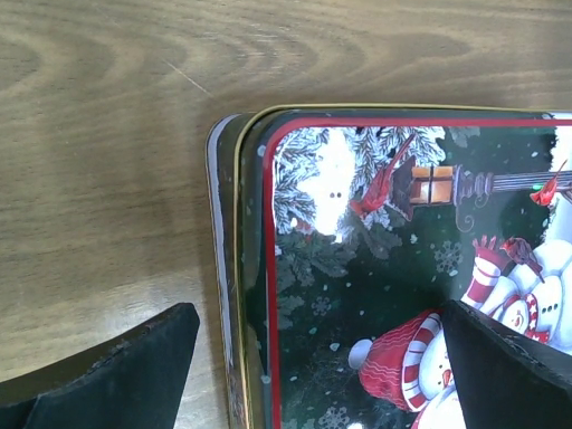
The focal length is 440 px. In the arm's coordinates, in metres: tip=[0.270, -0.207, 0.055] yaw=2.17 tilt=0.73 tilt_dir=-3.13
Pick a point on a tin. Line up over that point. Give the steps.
Tin: at (360, 218)
Where the gripper would land: (317, 313)
Error right in the picture ≈ 0.008 m
Error up in the picture ≈ 0.035 m
Picture right, in the arm's axes = (cos(yaw), sin(yaw)) = (cos(2.17), sin(2.17)) = (-0.564, 0.826)
Picture up, in the arm's axes = (-sin(yaw), cos(yaw)) = (-0.826, -0.564)
Move = error right · picture right + error up · picture up = 0.008 · (-0.564, 0.826) + 0.035 · (-0.826, -0.564) = (-0.033, -0.013) m
Goal = tip + move = (0.270, -0.207) + (-0.033, -0.013) = (0.237, -0.220) m
Distance to move = √((-0.033)² + (-0.013)²) = 0.035 m
Already lined up (within 0.02 m)? 0.035 ≥ 0.02, so no
